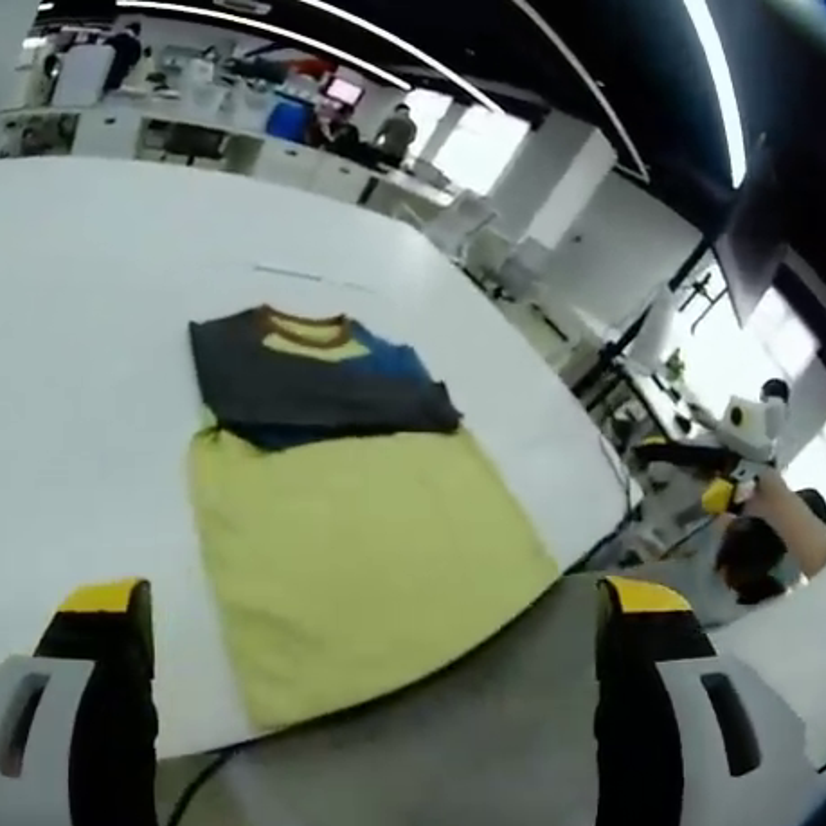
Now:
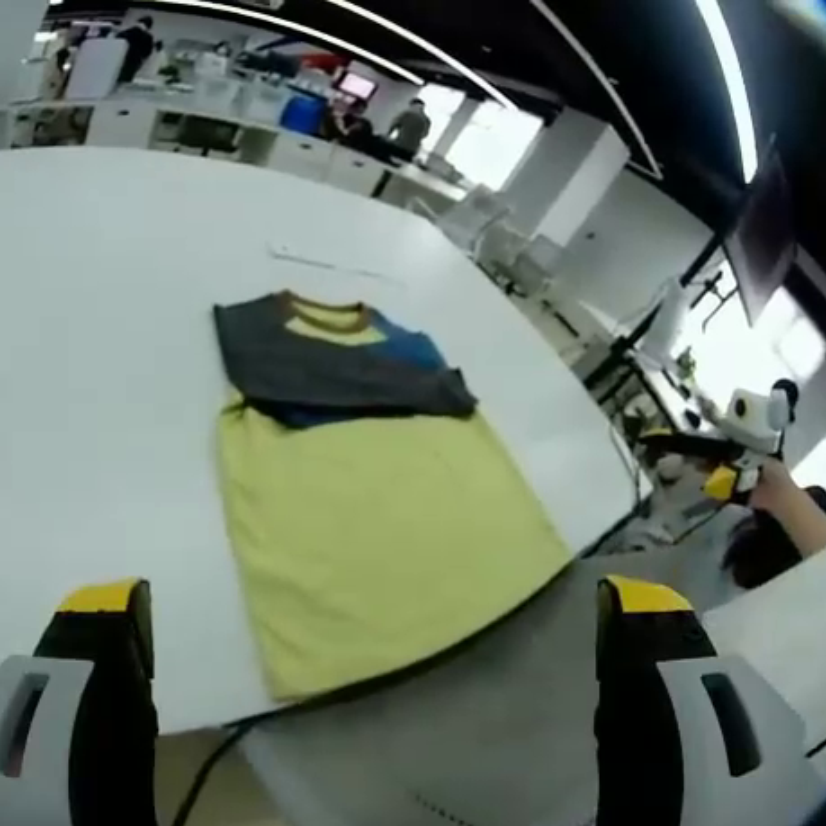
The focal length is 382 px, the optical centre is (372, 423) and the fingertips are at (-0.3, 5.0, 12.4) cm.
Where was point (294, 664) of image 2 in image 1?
[274, 693]
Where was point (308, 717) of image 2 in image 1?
[292, 743]
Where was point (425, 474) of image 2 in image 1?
[408, 494]
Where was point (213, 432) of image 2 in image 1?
[187, 456]
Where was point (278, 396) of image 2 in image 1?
[253, 417]
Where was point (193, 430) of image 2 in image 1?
[167, 454]
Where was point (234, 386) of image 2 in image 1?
[208, 407]
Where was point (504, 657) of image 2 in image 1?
[493, 680]
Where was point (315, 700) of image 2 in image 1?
[298, 728]
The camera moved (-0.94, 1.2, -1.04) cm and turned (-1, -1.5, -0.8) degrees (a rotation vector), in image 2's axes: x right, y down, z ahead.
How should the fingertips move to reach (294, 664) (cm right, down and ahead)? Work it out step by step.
Same point in image 1: (274, 693)
Lens distortion: too large to triangulate
Estimated depth ≈ 20.8 cm
Right of the camera ≈ -5.1 cm
Down from the camera ≈ 15.7 cm
From the fingertips = (right, down, depth) - fingertips = (-5.1, 15.7, 20.8) - (-0.3, 5.0, 12.4) = (-4.8, 10.7, 8.4) cm
Between the fingers? no
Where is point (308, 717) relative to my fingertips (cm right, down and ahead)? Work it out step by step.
Same point in image 1: (292, 743)
Lens distortion: too large to triangulate
Estimated depth ≈ 19.4 cm
Right of the camera ≈ -4.2 cm
Down from the camera ≈ 19.4 cm
From the fingertips = (right, down, depth) - fingertips = (-4.2, 19.4, 19.4) - (-0.3, 5.0, 12.4) = (-3.9, 14.4, 7.0) cm
Between the fingers? no
